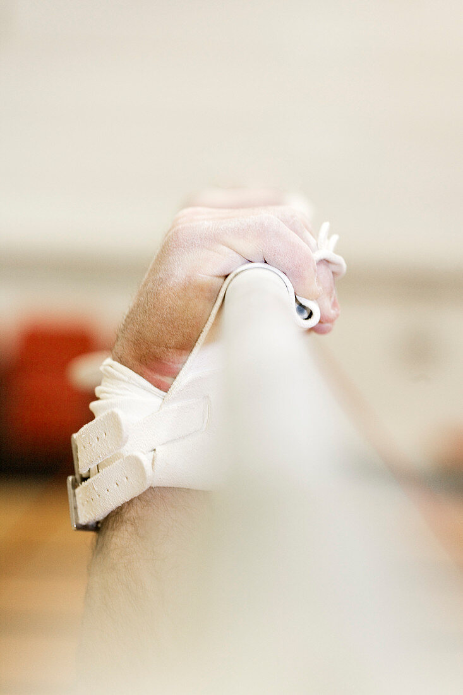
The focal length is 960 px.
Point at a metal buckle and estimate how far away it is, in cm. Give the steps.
Pixel: (72, 494)
Edge pixels: (71, 436), (81, 530)
Apparent size = sqrt((81 - 71)**2 + (530 - 436)**2) = 95 px
Actual size ~ 5.0 cm
Distance = focal length * actual size / apparent size = 960 * 5.0 / 95 = 50.5 cm
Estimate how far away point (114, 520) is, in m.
0.48
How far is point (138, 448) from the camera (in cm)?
45.3
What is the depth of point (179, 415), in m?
0.45
